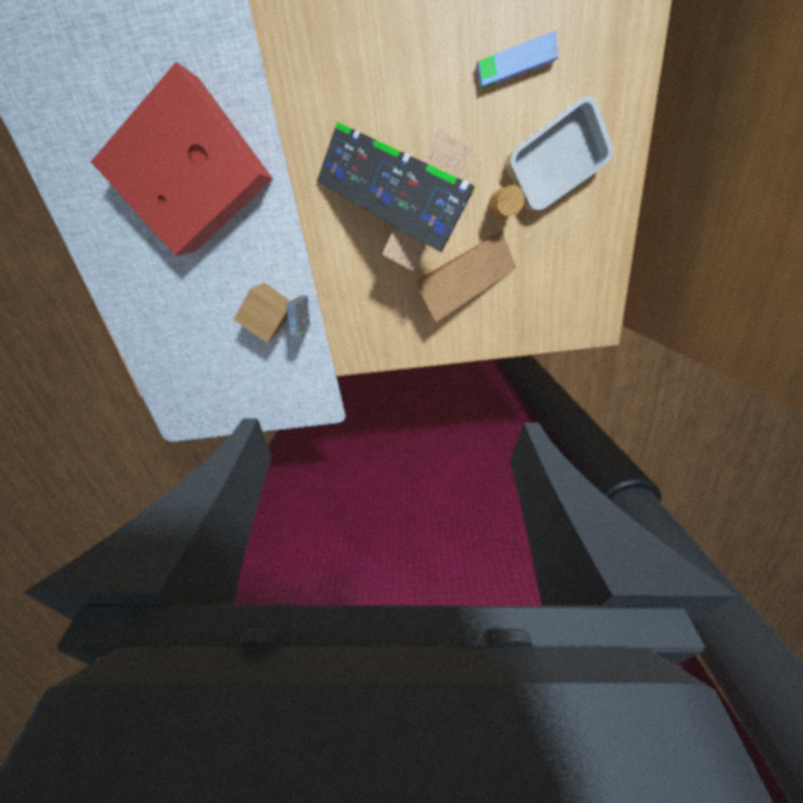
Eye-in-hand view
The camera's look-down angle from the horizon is 64 deg.
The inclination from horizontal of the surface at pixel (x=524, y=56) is 0 deg.
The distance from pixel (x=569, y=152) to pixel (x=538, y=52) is 0.08 meters.
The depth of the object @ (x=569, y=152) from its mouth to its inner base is 0.02 meters.
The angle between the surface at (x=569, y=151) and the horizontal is 0 deg.
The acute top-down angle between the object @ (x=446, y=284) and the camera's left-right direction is 29 deg.
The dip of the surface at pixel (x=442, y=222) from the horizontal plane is 36 deg.
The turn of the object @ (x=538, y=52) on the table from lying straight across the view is 17 deg.
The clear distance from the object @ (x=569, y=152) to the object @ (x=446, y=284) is 0.03 meters.
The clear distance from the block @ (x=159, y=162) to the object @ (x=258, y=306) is 0.07 meters.
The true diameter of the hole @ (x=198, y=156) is 0.02 meters.
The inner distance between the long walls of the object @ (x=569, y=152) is 0.05 meters.
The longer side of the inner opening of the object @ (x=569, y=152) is 0.08 meters.
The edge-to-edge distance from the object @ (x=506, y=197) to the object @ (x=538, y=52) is 0.08 meters.
